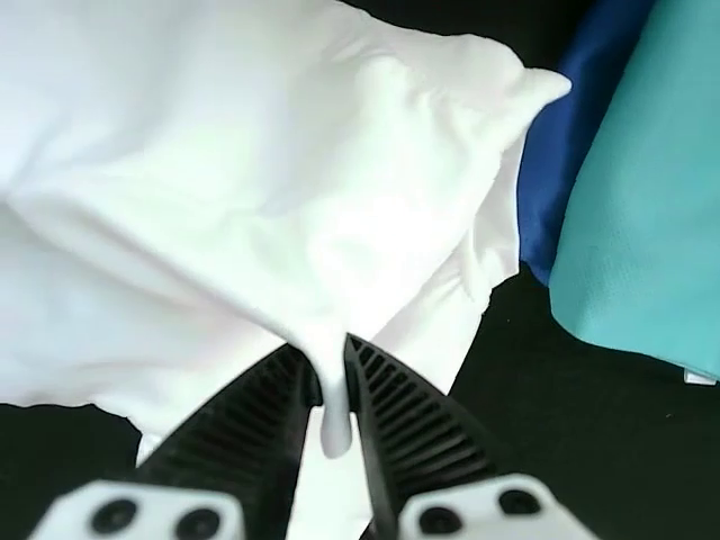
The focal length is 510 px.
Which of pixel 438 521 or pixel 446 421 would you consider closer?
pixel 438 521

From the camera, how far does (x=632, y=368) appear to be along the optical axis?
23.6 cm

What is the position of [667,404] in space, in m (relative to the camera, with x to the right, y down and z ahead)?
(0.140, 0.064, 0.242)

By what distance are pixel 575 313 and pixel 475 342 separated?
2.28 inches

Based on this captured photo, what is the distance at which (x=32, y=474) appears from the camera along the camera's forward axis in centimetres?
24.1

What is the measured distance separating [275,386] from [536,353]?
0.157 meters

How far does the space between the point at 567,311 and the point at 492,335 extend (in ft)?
0.167

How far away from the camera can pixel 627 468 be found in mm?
251

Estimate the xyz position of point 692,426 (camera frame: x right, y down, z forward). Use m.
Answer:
(0.155, 0.076, 0.246)

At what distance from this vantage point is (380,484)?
8.5cm

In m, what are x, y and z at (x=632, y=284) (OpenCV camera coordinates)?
(0.089, 0.005, 0.174)

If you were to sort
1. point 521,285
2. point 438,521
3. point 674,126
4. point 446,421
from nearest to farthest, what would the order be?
point 438,521 → point 446,421 → point 674,126 → point 521,285

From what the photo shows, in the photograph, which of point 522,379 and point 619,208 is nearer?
point 619,208

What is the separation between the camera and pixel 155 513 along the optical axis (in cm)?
7.1

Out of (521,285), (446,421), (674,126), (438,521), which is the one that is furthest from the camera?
(521,285)

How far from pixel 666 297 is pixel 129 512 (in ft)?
0.567

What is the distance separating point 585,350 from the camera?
233mm

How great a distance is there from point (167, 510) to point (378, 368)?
5.4cm

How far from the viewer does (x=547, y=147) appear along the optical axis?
190mm

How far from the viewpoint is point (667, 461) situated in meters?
0.251

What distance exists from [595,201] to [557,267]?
0.027m

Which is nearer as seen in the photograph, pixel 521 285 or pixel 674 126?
pixel 674 126

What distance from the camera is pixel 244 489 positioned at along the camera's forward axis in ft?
0.266
